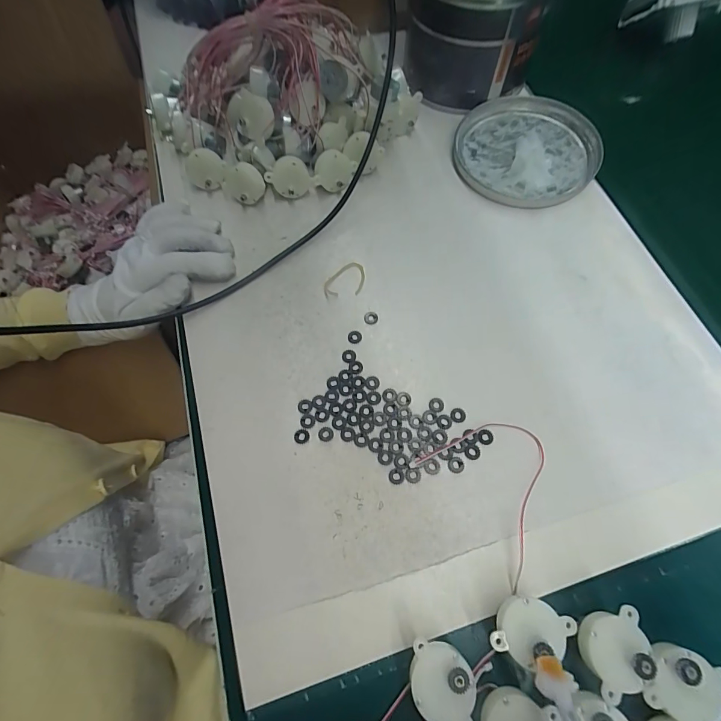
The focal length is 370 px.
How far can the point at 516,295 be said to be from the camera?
0.299 metres

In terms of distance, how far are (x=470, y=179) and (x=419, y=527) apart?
29.4cm

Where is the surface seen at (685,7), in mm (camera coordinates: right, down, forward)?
(334, -363, 380)

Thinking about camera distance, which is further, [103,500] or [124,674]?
[103,500]

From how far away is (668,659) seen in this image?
18.9 centimetres

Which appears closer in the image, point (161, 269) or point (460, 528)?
point (460, 528)

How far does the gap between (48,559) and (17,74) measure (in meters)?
0.699

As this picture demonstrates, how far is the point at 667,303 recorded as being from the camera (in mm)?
290

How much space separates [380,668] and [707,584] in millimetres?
200

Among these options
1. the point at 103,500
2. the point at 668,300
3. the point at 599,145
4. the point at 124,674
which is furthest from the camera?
the point at 599,145

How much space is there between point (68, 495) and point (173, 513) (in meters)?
0.134

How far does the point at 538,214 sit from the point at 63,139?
2.336 feet

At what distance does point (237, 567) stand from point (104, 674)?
0.077 m

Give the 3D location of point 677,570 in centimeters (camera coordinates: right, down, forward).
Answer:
(19.1, 12.7, 22.3)

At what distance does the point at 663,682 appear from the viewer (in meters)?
0.185

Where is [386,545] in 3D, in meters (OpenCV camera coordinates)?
(0.017, 0.117, 0.234)

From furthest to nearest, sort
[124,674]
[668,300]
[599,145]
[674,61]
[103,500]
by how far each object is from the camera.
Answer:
[674,61]
[599,145]
[668,300]
[103,500]
[124,674]

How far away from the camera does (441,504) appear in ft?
0.793

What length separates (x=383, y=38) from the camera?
0.434 metres

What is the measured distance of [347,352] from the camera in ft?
0.926

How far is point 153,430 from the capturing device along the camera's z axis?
40.2 cm

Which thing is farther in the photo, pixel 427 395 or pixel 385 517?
pixel 427 395

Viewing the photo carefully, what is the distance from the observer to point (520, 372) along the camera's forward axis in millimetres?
276
